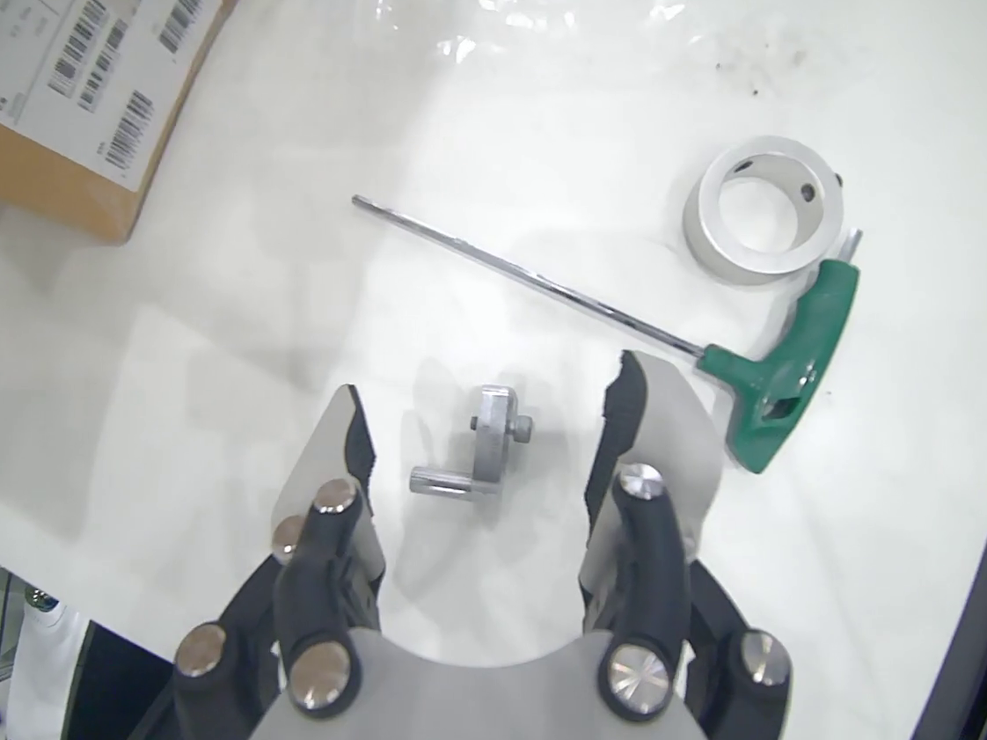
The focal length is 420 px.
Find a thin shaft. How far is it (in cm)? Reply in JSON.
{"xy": [402, 221], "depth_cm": 17.2}
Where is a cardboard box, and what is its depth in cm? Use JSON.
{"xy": [77, 47], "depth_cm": 13.5}
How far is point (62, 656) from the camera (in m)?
0.439
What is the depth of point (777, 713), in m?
0.061
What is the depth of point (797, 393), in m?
0.133
